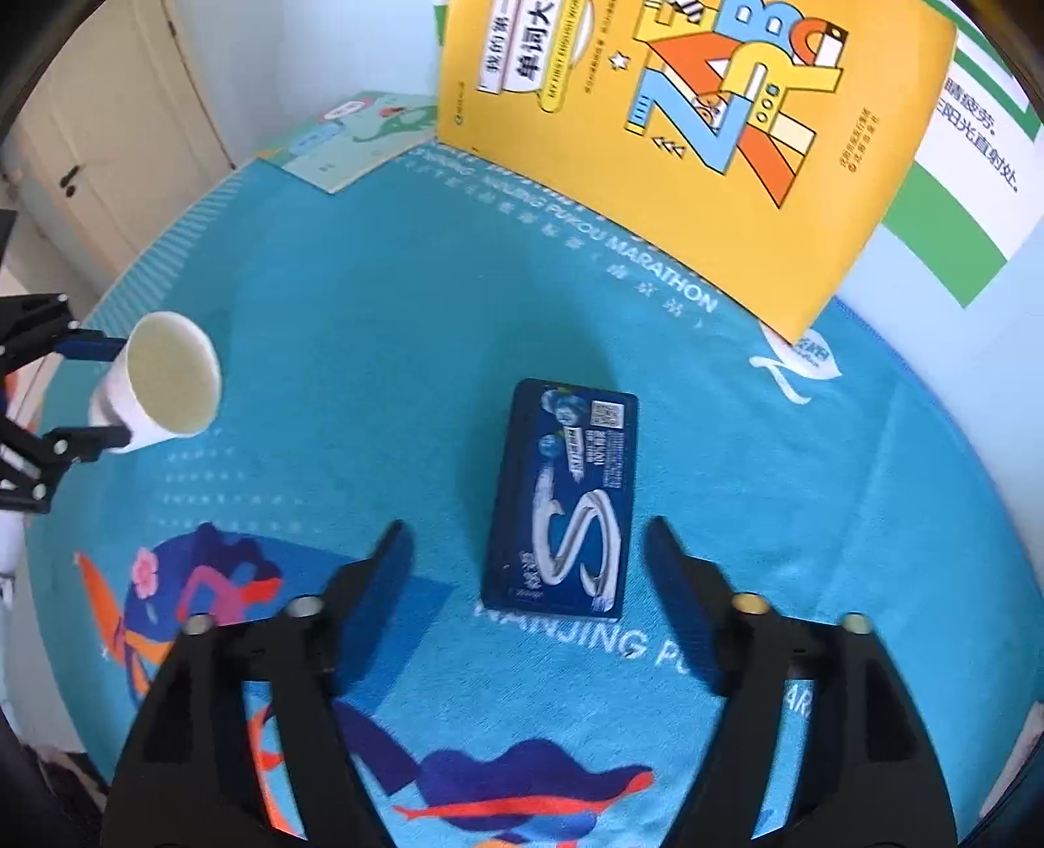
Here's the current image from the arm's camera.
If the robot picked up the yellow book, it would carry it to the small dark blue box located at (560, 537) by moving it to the left in the frame.
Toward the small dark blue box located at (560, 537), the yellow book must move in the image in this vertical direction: down.
